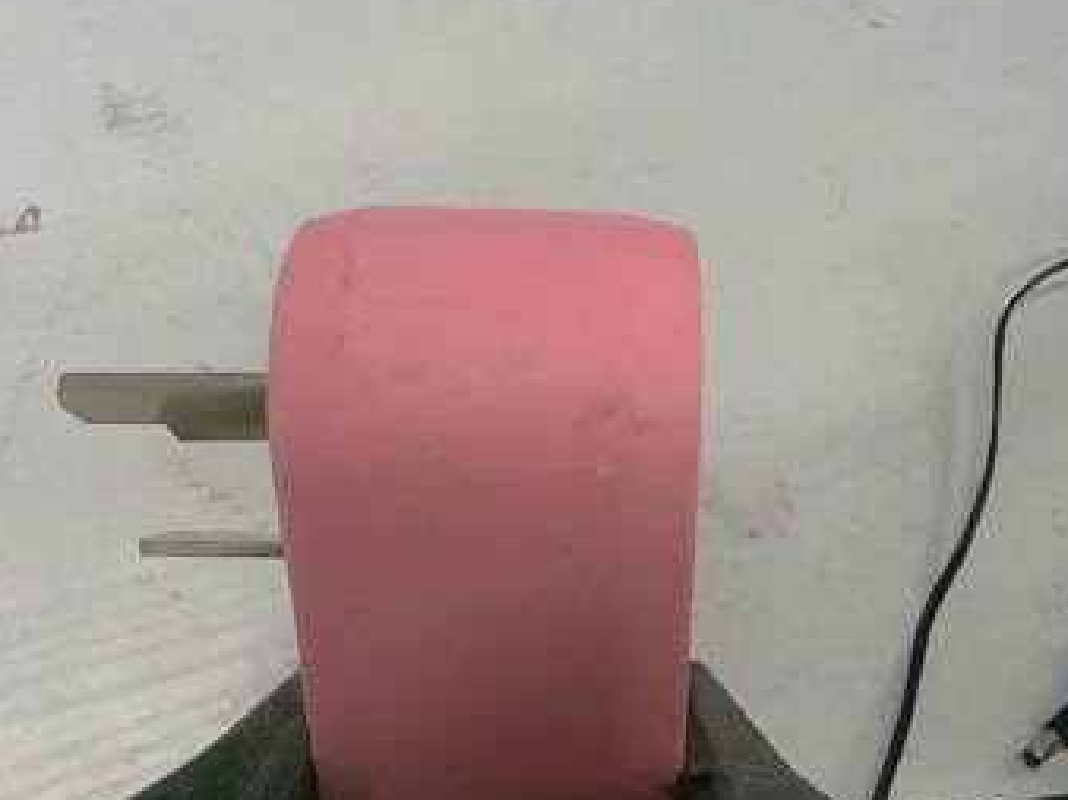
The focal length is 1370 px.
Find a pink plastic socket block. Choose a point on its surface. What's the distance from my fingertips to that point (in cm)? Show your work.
Where the fingertips would meet: pixel (516, 685), depth: about 14.9 cm
Pink plastic socket block: pixel (491, 482), depth: about 9.3 cm
Ahead = object depth - fingertip depth = 9.3 - 14.9 = -5.6 cm
Right of the fingertips: about 0.0 cm
Down from the fingertips: about -2.0 cm
Straight-line distance = sqrt(ahead^2 + right^2 + down^2) = sqrt((-5.6)^2 + 0.0^2 + (-2.0)^2) = 5.9 cm
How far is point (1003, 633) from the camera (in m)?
0.353
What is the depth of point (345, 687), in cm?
10.2
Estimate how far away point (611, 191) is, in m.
0.356
